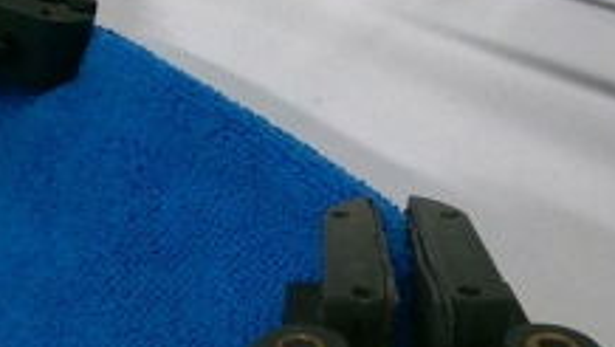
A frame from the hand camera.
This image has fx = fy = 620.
Between the point at <74, 122> and the cloth @ <49, 280>, the more distant from the lens is the point at <74, 122>.
The distance of the point at <280, 286> from the cloth @ <49, 280> is about 52 millimeters.
The point at <280, 286> lies at roughly 101 millimeters from the camera.
The Euclidean distance from the point at <74, 122> to the point at <323, 337> measures 108 millimeters.
Of the point at <416, 244> and the point at <613, 122>, the camera is closer to the point at <416, 244>.
From the point at <562, 35> to the point at <613, 122> it is 25 millimeters.
The depth of the point at <562, 35> is 136 millimeters.
